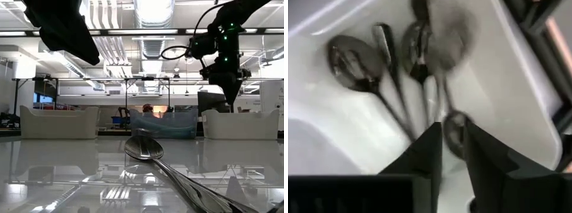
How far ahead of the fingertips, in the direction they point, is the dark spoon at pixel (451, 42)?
about 11.6 centimeters
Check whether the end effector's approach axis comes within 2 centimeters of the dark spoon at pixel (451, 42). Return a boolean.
false
